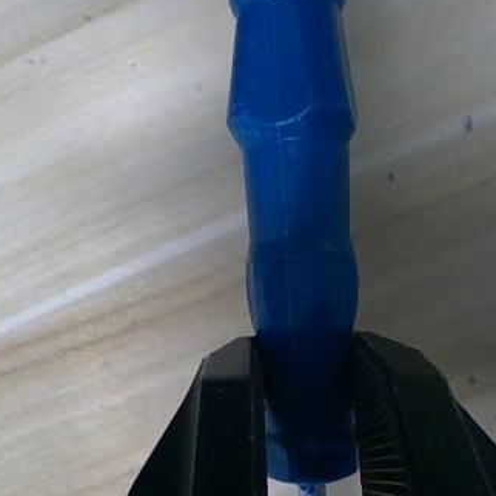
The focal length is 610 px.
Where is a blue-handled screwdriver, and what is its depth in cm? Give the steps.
Pixel: (293, 164)
Endpoints: (248, 301), (356, 299)
Size in pixels = √((356 − 248)² + (301 − 299)²) = 108 px
Real size ≈ 1.7 cm
Distance from the camera = focal length × real size ÷ size in pixels = 610 × 1.7 ÷ 108 = 9.6 cm
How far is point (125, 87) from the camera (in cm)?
16.5
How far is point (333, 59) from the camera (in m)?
0.10
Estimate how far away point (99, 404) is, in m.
0.15
